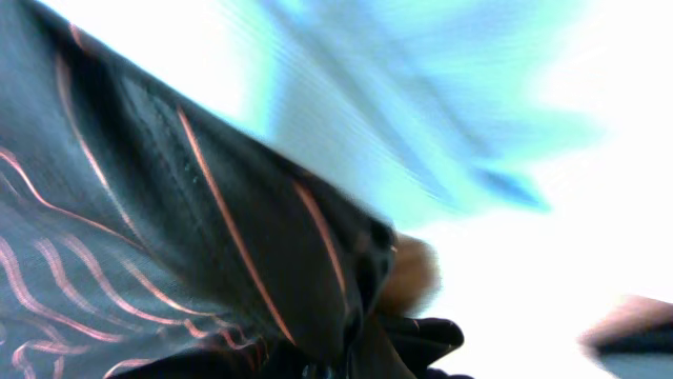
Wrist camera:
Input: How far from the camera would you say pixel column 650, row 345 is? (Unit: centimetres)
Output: 11.6 centimeters
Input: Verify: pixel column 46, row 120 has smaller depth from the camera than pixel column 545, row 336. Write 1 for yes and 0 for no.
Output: 1
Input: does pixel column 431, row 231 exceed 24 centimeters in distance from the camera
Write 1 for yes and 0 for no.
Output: 0
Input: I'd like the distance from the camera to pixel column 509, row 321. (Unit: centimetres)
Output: 12.1 centimeters
